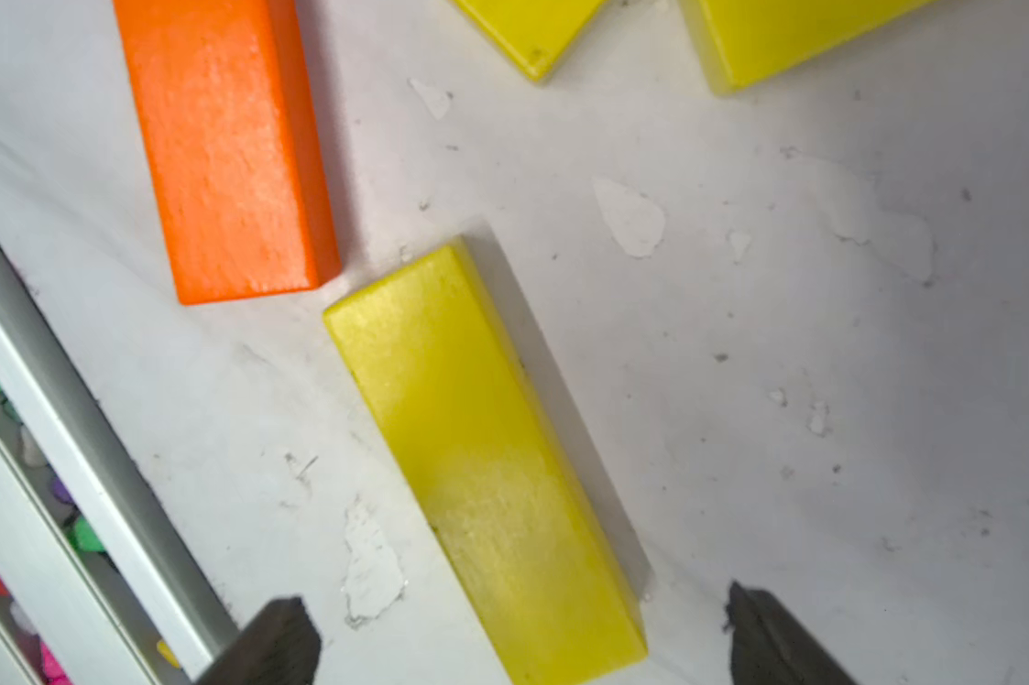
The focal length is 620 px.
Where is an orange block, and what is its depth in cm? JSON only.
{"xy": [205, 26], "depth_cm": 11.4}
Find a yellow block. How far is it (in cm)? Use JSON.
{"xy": [481, 464], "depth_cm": 12.4}
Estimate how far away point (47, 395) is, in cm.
14.4
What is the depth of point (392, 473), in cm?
14.2
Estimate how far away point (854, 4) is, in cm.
10.6
